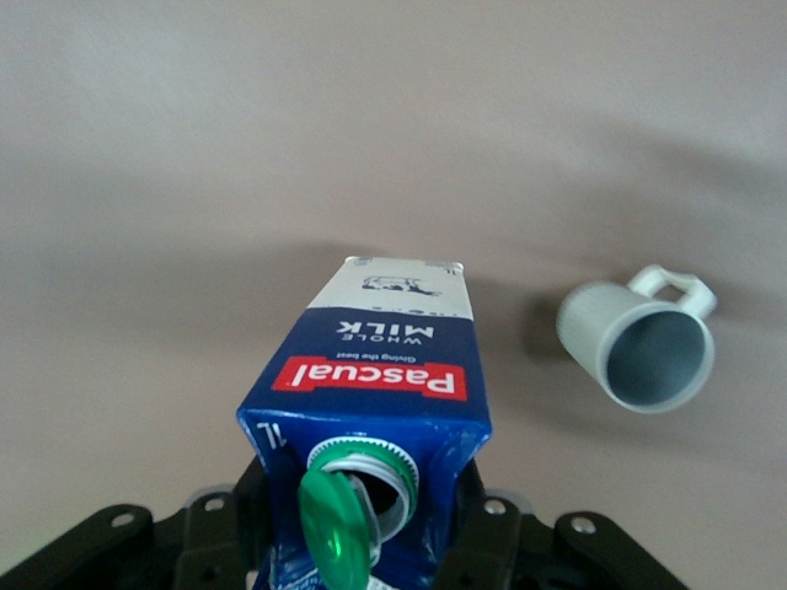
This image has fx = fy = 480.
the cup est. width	10.8 centimetres
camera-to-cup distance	38.5 centimetres
